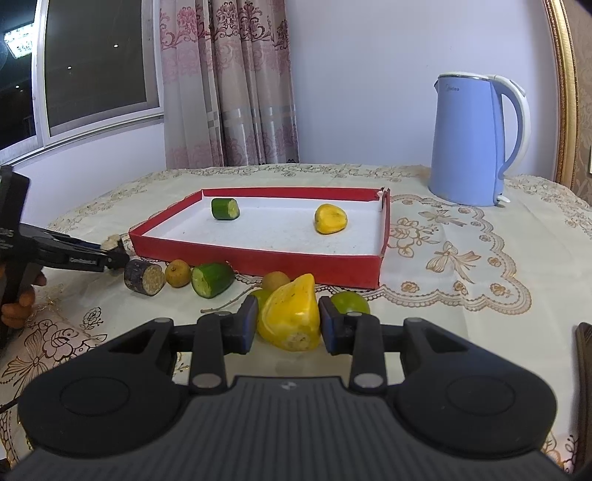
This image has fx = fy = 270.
Question: Give the depth of the yellow fruit wedge at (291, 315) relative to the camera. Give it in inches. Digits only.
Answer: 4.8

Question: Okay, the spot at pixel (153, 127) versus the spot at pixel (95, 281): which one's closer to the camera?
Answer: spot at pixel (95, 281)

Question: Depth estimate for the spot at pixel (68, 198), please. Give it in inches. Digits only.
Answer: 34.0

Question: Is the spot at pixel (327, 181) in front of the spot at pixel (487, 153), as seen from the camera?
Answer: No

Question: What's the camera's distance to the spot at pixel (413, 325)? Give it in inches. Digits only.
Answer: 3.2

